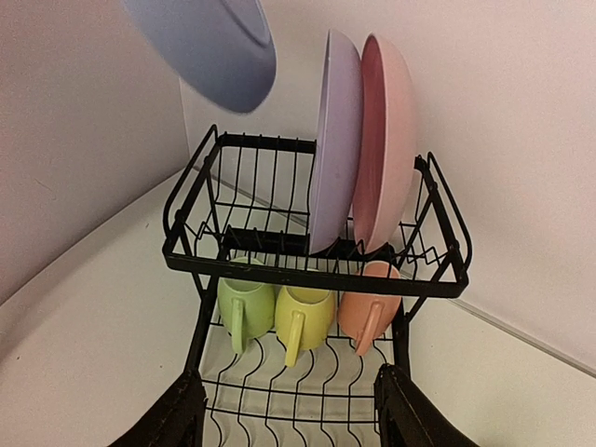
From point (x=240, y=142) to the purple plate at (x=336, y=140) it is 228mm.
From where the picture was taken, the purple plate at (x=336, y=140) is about 188mm away.
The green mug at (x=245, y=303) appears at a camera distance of 375mm.
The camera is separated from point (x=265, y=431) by 349mm.
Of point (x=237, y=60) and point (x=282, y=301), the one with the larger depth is point (x=282, y=301).
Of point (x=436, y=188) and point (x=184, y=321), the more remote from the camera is point (x=184, y=321).
